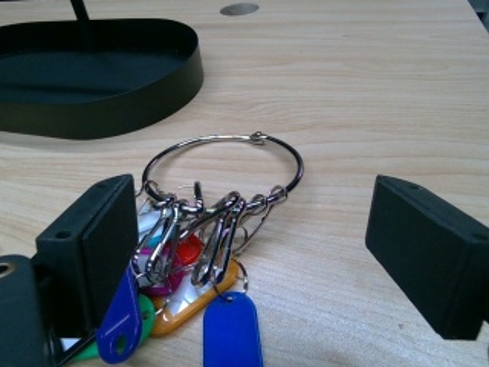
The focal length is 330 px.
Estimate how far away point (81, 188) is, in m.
0.202
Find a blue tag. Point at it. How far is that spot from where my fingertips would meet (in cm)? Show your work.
Where the fingertips would meet: pixel (251, 202), depth: about 11.2 cm
Blue tag: pixel (231, 332), depth: about 12.4 cm
Forward = object depth - fingertip depth = 12.4 - 11.2 = 1.2 cm
Right of the fingertips: about -0.7 cm
Down from the fingertips: about 4.9 cm
Total distance = sqrt(forward^2 + right^2 + down^2) = sqrt(1.2^2 + (-0.7)^2 + 4.9^2) = 5.1 cm
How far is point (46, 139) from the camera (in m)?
0.247
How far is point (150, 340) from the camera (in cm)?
13.1
